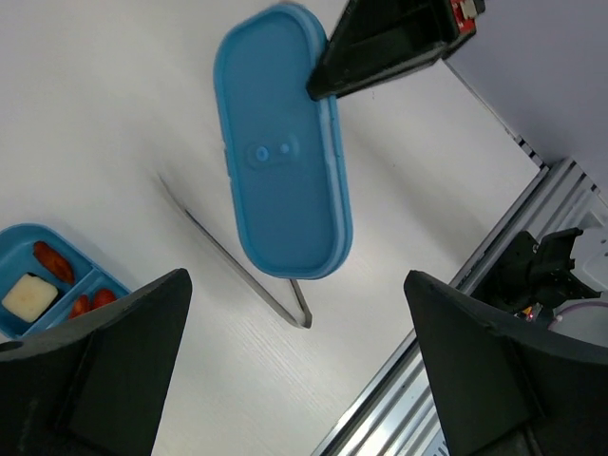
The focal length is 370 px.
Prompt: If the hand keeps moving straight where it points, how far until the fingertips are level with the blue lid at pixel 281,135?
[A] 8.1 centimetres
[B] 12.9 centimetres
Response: B

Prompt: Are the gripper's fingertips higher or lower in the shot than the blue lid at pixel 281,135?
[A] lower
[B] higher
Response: A

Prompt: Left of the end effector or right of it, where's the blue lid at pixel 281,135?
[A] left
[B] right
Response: A

